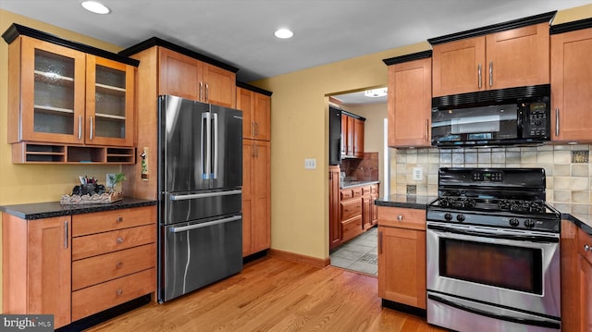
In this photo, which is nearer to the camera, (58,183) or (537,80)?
(537,80)

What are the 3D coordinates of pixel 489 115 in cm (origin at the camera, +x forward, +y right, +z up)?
(229, 148, 39)

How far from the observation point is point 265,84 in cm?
406

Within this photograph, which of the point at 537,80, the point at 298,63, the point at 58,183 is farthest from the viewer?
the point at 298,63

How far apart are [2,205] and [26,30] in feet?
4.32

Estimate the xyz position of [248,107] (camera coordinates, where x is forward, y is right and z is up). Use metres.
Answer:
(3.65, -0.58, 0.71)

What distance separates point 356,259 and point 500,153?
2108 millimetres

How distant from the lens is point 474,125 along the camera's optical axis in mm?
2342

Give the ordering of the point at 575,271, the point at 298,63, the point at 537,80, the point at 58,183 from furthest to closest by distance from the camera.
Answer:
1. the point at 298,63
2. the point at 58,183
3. the point at 537,80
4. the point at 575,271

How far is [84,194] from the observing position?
252 centimetres

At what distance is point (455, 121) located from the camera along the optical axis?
242 cm

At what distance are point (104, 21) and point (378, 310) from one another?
3.30m

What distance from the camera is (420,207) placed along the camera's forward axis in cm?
232

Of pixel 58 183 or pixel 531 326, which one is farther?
pixel 58 183

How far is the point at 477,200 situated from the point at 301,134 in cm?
204

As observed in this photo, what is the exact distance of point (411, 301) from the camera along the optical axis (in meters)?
2.38

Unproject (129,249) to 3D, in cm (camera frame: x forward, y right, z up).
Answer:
(244, -136, -68)

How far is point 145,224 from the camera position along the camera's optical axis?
8.36 feet

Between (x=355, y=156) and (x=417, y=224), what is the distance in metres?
3.27

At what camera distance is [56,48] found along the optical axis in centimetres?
232

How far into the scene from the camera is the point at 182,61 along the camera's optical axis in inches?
111

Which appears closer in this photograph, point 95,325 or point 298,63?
point 95,325

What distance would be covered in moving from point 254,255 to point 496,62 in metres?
3.20
